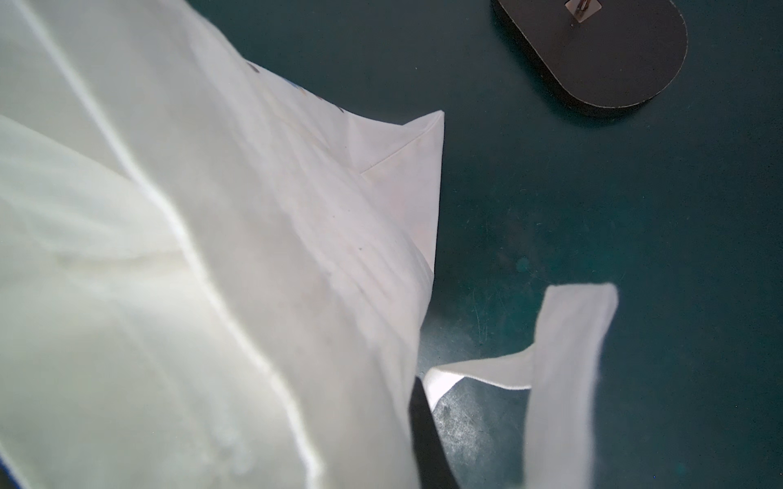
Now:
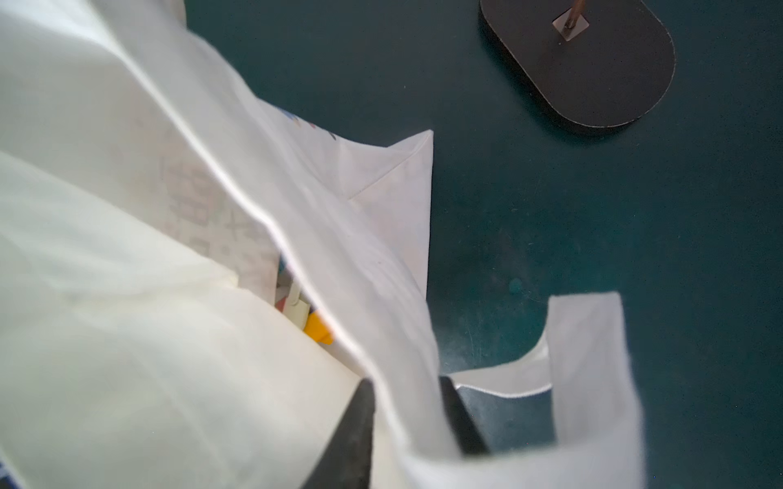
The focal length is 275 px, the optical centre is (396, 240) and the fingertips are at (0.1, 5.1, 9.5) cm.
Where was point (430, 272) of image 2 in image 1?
[438, 250]
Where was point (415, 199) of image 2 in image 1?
[426, 178]
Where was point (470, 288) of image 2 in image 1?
[478, 267]
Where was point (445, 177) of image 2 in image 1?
[455, 157]
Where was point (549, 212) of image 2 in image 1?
[557, 193]
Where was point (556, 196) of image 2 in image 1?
[565, 177]
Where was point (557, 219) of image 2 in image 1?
[566, 199]
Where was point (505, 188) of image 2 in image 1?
[515, 169]
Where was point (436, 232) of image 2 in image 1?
[445, 211]
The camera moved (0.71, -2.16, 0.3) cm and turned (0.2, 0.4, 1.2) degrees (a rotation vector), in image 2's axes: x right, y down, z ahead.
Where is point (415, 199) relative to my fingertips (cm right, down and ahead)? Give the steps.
Match in image 1: (426, 178)
Lens distortion: small, but non-square pixels can throw off triangulation
Depth by eye ≈ 30.7 cm
Right of the camera ≈ 2.2 cm
Down from the camera ≈ -4.3 cm
From the fingertips = (right, down, depth) - fingertips = (2.2, -4.3, 30.7) - (0.1, 5.1, 9.5) = (2.1, -9.4, 21.2) cm
Is that point where the fingertips would close? no
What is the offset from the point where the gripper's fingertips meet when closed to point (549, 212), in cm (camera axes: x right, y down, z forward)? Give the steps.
Match in image 1: (557, 193)
Lens distortion: small
Without the rotation = (557, 193) rotated by (-0.2, -0.4, -1.2) degrees = (553, 191)
Shift in y = 191 - 212 = -21 px
Pixels from centre = 191 - 240 = -49 px
Depth = (focal length * move down - pixels from centre * move ahead) / shift = (275 * (-2.16) - (-49) * 0.3) / (-21) = (-594 - (-14.7)) / (-21) = -579.3 / (-21) = 27.6 cm
Right of the camera ≈ 15.3 cm
Down from the camera ≈ -2.6 cm
From the fingertips = (right, down, depth) - fingertips = (15.3, -2.6, 27.6) - (0.1, 5.1, 9.5) = (15.2, -7.7, 18.1) cm
Is that point where the fingertips would close? no
